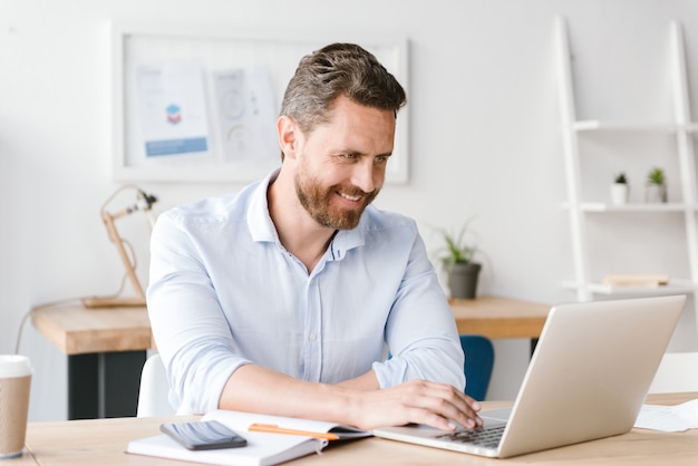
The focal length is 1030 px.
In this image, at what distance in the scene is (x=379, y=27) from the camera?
13.1 feet

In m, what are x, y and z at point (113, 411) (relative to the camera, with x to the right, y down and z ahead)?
(-0.68, 0.52, 2.98)

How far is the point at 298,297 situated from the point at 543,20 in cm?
255

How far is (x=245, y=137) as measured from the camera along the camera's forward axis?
12.4 ft

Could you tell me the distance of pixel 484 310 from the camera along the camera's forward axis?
362 cm

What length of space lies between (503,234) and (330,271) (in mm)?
2173

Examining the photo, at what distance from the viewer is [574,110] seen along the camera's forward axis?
4285mm

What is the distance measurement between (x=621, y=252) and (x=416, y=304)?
98.3 inches

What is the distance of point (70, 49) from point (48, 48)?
8 centimetres

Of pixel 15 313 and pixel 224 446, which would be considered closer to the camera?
pixel 224 446

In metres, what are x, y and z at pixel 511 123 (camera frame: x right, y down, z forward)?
(0.66, -0.45, 4.20)

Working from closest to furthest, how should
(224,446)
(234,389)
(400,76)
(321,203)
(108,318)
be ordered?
(224,446) < (234,389) < (321,203) < (108,318) < (400,76)

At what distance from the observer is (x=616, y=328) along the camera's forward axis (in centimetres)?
149

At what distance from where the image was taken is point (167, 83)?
3688 mm

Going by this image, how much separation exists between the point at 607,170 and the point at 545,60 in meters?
0.54

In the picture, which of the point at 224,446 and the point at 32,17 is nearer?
the point at 224,446

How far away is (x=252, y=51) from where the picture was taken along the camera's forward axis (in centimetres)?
381

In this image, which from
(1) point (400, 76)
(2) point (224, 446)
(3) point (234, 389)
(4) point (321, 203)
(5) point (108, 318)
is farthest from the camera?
(1) point (400, 76)

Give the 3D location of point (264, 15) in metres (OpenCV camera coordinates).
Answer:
(-0.31, -0.81, 3.84)

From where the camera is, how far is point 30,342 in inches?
141

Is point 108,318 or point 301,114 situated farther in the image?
point 108,318

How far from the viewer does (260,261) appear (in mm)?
2086

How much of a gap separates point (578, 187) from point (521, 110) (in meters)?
0.39
